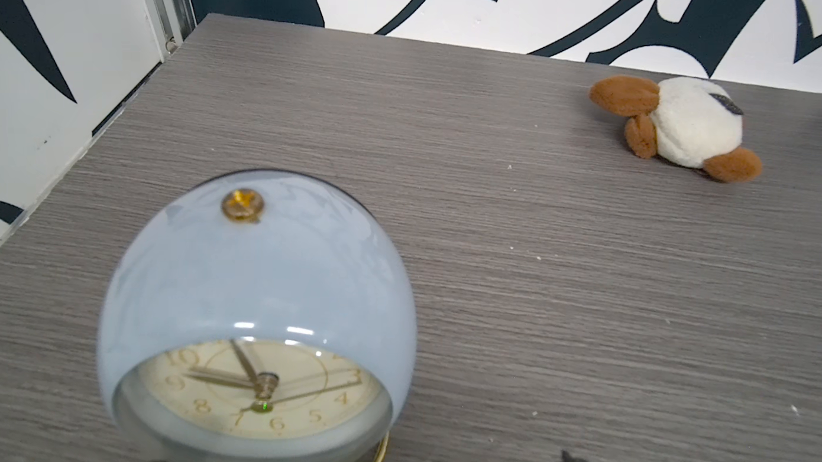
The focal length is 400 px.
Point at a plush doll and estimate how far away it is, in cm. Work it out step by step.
Position in the image: (685, 120)
Edges: (667, 159), (691, 78)
Size in the image = sqrt((691 - 667)^2 + (159 - 78)^2) = 84 px
Real size: about 5.8 cm
Distance = focal length * real size / size in the image = 400 * 5.8 / 84 = 27.6 cm
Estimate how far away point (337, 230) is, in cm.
10.1
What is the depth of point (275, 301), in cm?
8.7
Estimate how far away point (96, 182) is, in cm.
24.3
